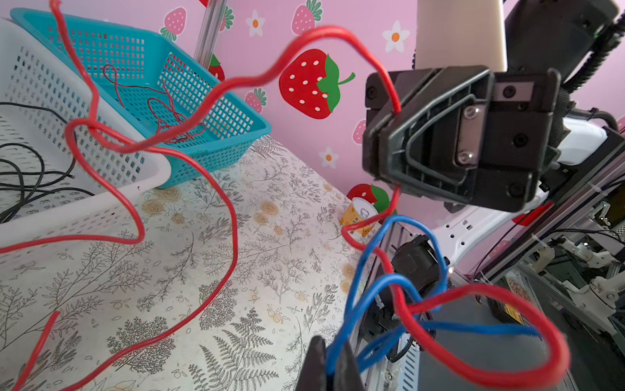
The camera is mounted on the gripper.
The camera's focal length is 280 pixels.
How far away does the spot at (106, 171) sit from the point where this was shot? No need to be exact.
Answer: 0.39 metres
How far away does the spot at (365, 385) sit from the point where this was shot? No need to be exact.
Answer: 0.39 metres
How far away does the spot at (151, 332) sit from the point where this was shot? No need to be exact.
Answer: 0.33 metres
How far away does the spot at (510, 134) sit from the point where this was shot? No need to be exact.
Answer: 0.14 metres
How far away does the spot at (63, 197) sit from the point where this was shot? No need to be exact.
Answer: 0.38 metres
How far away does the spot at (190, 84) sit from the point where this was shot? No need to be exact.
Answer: 0.64 metres
